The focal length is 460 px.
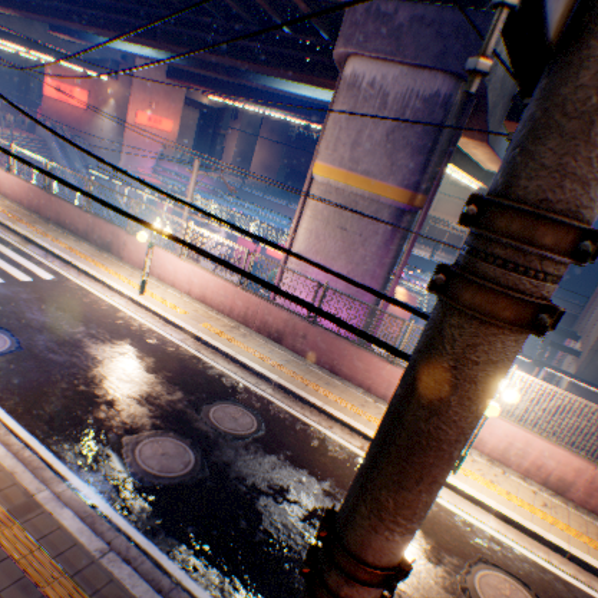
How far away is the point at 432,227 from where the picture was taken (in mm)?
56392

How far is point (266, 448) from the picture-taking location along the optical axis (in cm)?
892

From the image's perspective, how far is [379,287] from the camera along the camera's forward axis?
46.7 feet

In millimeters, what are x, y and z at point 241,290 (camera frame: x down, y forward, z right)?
(-201, 14074, -1814)

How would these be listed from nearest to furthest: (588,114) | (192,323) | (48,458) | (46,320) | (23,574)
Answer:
(588,114) < (23,574) < (48,458) < (46,320) < (192,323)

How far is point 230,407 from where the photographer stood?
9.88 metres

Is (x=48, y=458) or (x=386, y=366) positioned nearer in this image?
(x=48, y=458)

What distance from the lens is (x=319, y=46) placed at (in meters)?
18.3

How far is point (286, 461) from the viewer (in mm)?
8739

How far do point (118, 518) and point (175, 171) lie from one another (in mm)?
42141

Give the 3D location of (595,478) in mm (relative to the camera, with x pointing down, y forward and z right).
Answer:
(3919, 10139, 6342)

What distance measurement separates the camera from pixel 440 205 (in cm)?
5395

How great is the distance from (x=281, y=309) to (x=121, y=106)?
117 ft

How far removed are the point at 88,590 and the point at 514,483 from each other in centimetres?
918

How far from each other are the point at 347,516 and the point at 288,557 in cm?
627

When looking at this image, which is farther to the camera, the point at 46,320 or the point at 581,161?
the point at 46,320

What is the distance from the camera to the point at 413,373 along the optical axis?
1.09 meters

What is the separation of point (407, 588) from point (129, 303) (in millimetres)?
10487

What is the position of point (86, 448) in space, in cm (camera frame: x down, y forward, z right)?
(253, 723, -360)

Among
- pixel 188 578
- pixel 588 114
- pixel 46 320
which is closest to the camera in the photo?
pixel 588 114

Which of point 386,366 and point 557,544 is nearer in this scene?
point 557,544

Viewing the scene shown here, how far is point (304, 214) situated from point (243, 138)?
181 ft

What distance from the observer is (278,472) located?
833 cm
